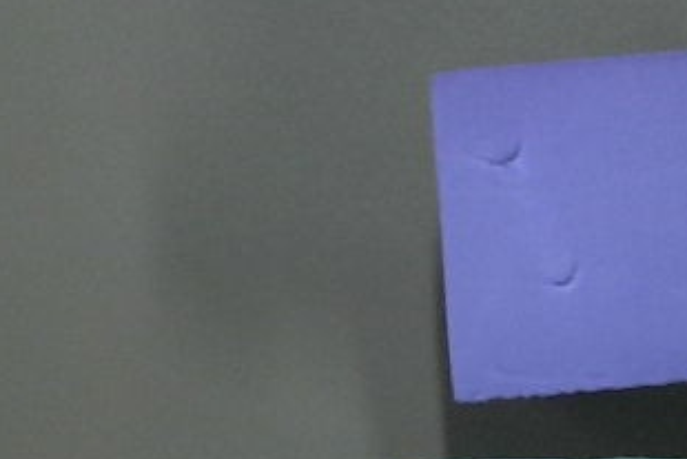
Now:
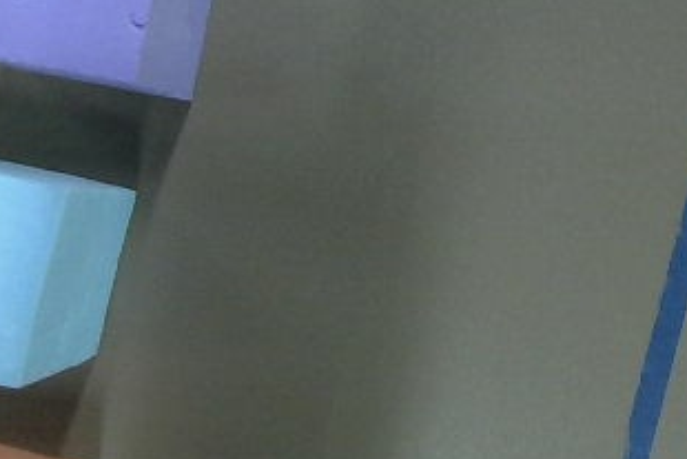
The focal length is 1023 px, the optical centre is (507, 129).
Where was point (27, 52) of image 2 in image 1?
[610, 366]
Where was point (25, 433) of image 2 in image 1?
out of view
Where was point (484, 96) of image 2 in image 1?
out of view
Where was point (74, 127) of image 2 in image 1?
[571, 430]
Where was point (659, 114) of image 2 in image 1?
out of view
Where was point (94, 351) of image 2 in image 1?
out of view
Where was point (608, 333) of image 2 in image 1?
out of view
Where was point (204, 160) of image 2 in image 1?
out of view
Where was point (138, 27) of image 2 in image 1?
out of view
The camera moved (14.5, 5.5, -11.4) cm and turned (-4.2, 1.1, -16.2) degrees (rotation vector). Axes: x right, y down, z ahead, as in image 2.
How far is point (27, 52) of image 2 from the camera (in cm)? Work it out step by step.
Match in image 1: (610, 366)
Lens distortion: small
With the camera's turn undone = (610, 366) rotated by (4.2, -1.1, 16.2) degrees = (530, 305)
Shift in x = 530 - 27 = 503 px
Pixels from centre = 530 - 507 = 23 px
Depth = (focal length * move right - pixels from centre * move ahead) / shift = (1023 * 14.5 - 23 * (-11.4)) / 503 = (14833.5 - (-262.2)) / 503 = 15095.7 / 503 = 30.0 cm
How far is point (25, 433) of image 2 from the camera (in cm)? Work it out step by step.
Match in image 1: out of view, so can't triangulate
Depth by eye: about 35.5 cm
